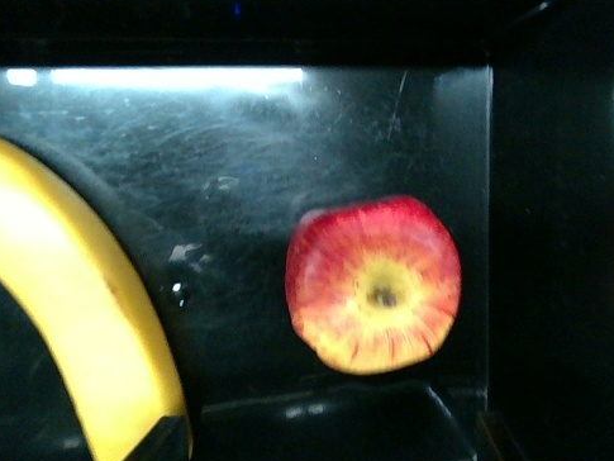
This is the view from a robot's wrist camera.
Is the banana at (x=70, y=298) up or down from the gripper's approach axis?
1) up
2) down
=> 1)
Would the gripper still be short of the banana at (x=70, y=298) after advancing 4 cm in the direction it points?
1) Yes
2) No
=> 2)
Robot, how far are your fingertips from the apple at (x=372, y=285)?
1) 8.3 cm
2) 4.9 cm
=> 2)
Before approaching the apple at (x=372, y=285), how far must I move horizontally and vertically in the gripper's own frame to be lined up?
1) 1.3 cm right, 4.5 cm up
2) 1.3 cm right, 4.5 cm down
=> 1)
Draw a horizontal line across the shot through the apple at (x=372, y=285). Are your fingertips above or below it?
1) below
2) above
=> 1)
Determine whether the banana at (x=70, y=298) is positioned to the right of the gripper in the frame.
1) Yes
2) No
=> 2)
